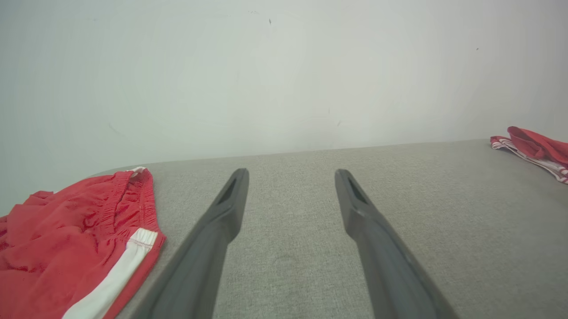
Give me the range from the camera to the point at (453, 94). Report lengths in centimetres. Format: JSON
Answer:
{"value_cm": 60}
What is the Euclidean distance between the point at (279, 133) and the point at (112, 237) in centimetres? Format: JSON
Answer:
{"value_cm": 44}
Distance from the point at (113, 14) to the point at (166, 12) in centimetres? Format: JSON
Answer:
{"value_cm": 11}
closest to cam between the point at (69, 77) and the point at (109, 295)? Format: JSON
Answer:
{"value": "point at (109, 295)"}
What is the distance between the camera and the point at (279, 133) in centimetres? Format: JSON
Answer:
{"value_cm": 58}
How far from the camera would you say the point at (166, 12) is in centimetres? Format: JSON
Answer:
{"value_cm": 42}
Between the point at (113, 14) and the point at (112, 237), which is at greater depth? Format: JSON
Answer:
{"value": "point at (113, 14)"}
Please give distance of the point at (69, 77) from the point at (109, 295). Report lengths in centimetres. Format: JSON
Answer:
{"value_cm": 53}
